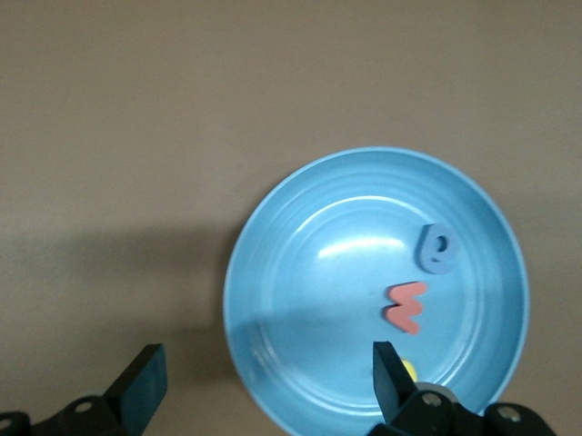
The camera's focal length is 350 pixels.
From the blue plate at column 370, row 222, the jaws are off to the left as seen in the photo.
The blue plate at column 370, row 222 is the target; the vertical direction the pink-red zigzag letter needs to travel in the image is up.
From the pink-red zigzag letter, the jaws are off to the left as seen in the photo.
